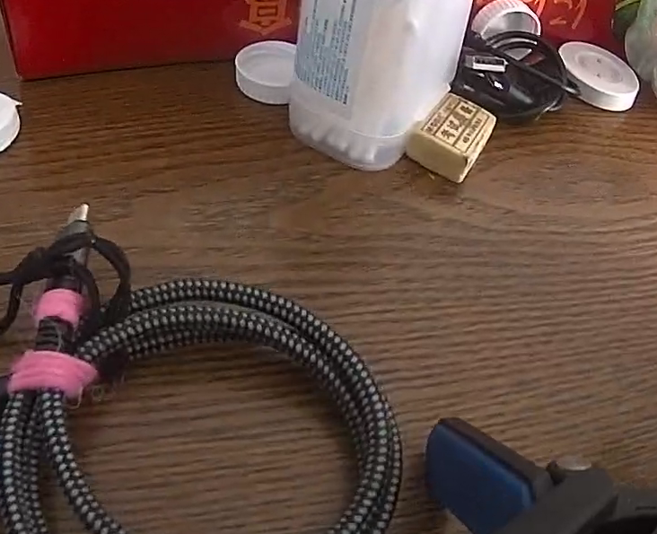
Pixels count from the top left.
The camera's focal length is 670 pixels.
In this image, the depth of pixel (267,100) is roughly 23 centimetres.
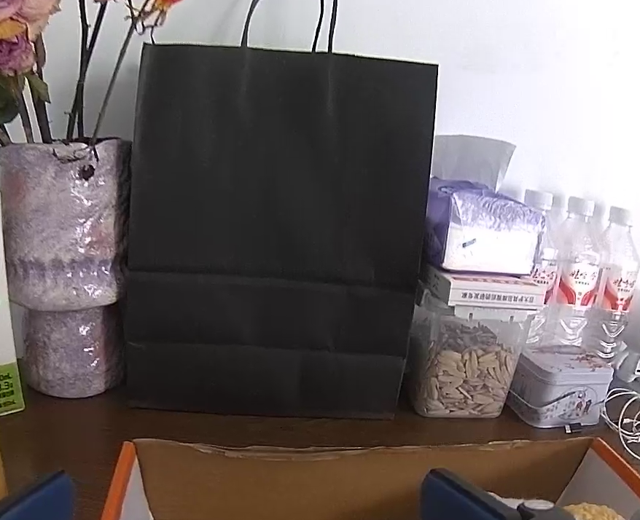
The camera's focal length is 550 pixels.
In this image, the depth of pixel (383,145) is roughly 45 centimetres.
